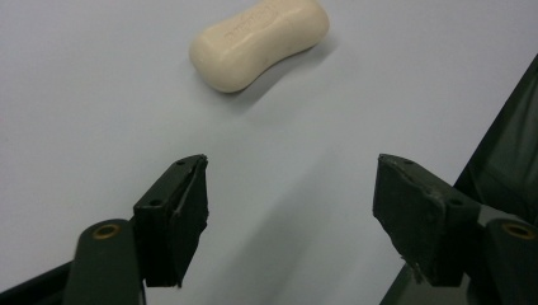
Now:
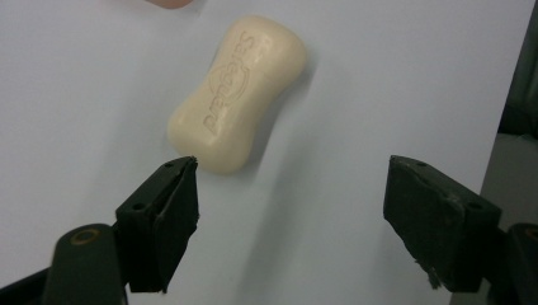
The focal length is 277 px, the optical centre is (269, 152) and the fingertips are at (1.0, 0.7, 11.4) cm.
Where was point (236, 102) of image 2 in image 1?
[258, 32]
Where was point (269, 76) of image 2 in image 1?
[292, 24]
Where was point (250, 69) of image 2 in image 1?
[279, 13]
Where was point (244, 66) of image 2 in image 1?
[274, 10]
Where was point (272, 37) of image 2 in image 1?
[304, 1]
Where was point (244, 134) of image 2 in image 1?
[253, 59]
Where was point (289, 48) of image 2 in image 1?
[315, 14]
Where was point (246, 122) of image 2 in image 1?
[259, 51]
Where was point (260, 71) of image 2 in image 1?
[286, 18]
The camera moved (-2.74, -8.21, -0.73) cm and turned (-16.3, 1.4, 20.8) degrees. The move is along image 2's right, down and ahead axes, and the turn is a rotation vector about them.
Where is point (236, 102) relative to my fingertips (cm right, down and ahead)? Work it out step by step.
Same point in image 1: (258, 32)
Lens distortion: small
Corrected for the turn = (258, 32) rotated by (16.3, -1.4, -20.8) degrees = (183, -60)
Disparity in y = -60 − 102 = -162 px
Pixels from centre = -60 − 152 = -212 px
Depth = (focal length × move down − pixels from centre × move ahead) / disparity = (277 × (-8.21) − (-212) × (-0.73)) / (-162) = (-2274.17 − 154.76) / (-162) = -2428.93 / (-162) = 15.0 cm
Right of the camera = (x − centre x) × depth / focal length = (236 − 269) × 15.0 / 277 = -1.8 cm
Down from the camera = (y − centre y) × depth / focal length = (102 − 152) × 15.0 / 277 = -2.7 cm
Offset = (right, down, depth) − fingertips = (-1.8, -2.7, 15.0) − (1.0, 0.7, 11.4) = (-2.8, -3.4, 3.6) cm
Would the fingertips close on that exact spot? no
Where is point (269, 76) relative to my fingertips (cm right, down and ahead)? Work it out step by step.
Same point in image 1: (292, 24)
Lens distortion: small
Corrected for the turn = (292, 24) rotated by (16.3, -1.4, -20.8) degrees = (217, -86)
Disparity in y = -86 − 76 = -162 px
Pixels from centre = -86 − 152 = -238 px
Depth = (focal length × move down − pixels from centre × move ahead) / disparity = (277 × (-8.21) − (-238) × (-0.73)) / (-162) = (-2274.17 − 173.74) / (-162) = -2447.91 / (-162) = 15.1 cm
Right of the camera = (x − centre x) × depth / focal length = (269 − 269) × 15.1 / 277 = 0.0 cm
Down from the camera = (y − centre y) × depth / focal length = (76 − 152) × 15.1 / 277 = -4.1 cm
Offset = (right, down, depth) − fingertips = (0.0, -4.1, 15.1) − (1.0, 0.7, 11.4) = (-1.0, -4.8, 3.7) cm
Would the fingertips close on that exact spot? no
